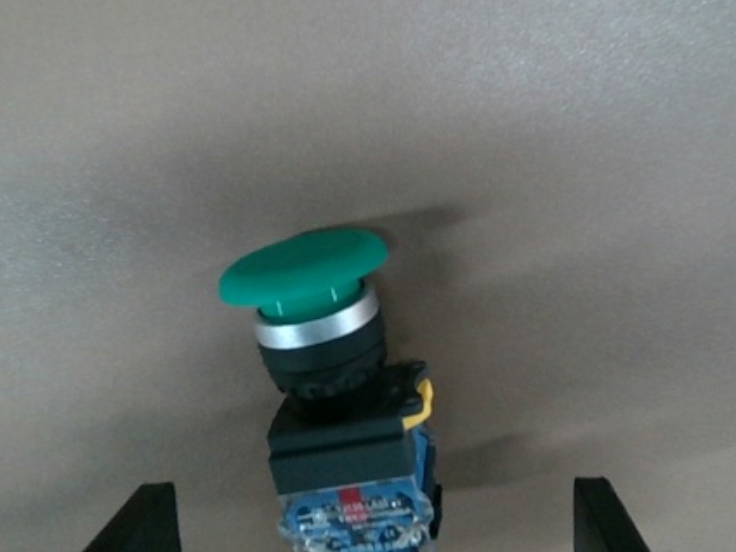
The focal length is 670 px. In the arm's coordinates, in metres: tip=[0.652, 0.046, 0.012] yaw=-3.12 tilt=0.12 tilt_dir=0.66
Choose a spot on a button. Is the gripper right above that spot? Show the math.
Button: at (328, 403)
Going straight down, the gripper lands at: (376, 492)
Error right in the image ≈ -0.009 m
Error up in the image ≈ 0.025 m
Image right, in the arm's axes = (cos(yaw), sin(yaw)) = (cos(-3.12), sin(-3.12)) = (-1.000, -0.022)
Image up, in the arm's axes = (-sin(yaw), cos(yaw)) = (0.022, -1.000)
Move = error right × image right + error up × image up = -0.009 × (-1.000, -0.022) + 0.025 × (0.022, -1.000) = (0.010, -0.025) m
Target = tip + move = (0.652, 0.046) + (0.010, -0.025) = (0.662, 0.021) m
Distance to move = √(0.010² + (-0.025)²) = 0.027 m
Lined up (within 0.02 m)? 0.027 ≥ 0.02, so no
